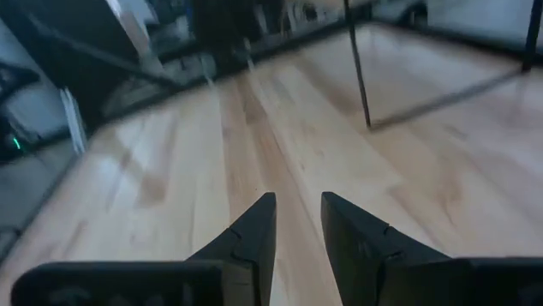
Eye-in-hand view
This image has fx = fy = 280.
**If I'm looking through this camera, how far away is the spot at pixel (x=463, y=234)? Report lengths in mm. Tell me briefly.**
Looks like 203 millimetres.

**What depth does the camera see the spot at pixel (x=307, y=211) at? Report lengths in mm. Tell me briefly.**
Estimated at 268 millimetres.

**What is the distance between the spot at pixel (x=318, y=102) and the spot at pixel (x=307, y=211), measured point to point? Report lengths in mm. Tell me briefly.**
It's about 217 millimetres.

**Please compute the straight-line distance between the spot at pixel (x=463, y=234) and the spot at pixel (x=80, y=207). Report lengths in mm. Tell me briefly.**
Approximately 477 millimetres.

